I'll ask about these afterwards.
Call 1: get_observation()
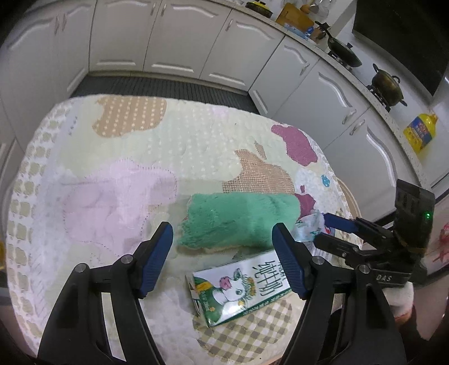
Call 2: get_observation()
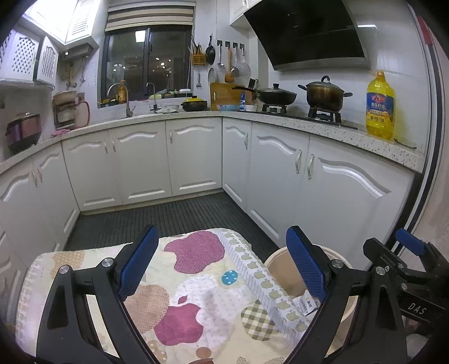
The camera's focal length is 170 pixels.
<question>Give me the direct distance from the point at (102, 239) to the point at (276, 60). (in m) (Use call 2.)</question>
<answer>About 1.99m apart.</answer>
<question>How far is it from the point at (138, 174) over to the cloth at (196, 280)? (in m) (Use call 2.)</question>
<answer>Roughly 1.22m in a straight line.</answer>
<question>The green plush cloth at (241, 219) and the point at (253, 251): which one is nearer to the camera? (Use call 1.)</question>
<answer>That would be the green plush cloth at (241, 219).</answer>
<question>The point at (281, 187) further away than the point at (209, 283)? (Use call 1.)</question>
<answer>Yes.</answer>
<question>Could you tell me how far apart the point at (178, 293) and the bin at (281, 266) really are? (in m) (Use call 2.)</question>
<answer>Roughly 0.31m in a straight line.</answer>
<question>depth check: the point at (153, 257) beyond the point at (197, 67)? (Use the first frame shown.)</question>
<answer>No.</answer>
